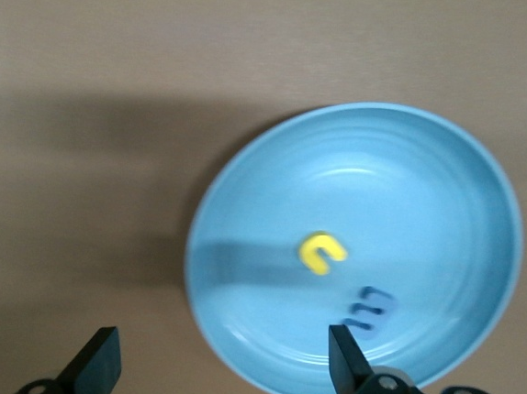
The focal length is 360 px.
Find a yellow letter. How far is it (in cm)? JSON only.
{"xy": [312, 255], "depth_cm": 22.0}
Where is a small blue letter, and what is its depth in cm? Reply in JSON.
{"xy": [372, 309], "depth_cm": 23.6}
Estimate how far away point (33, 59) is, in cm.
19.4
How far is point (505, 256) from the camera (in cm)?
21.2
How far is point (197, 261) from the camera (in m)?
0.208
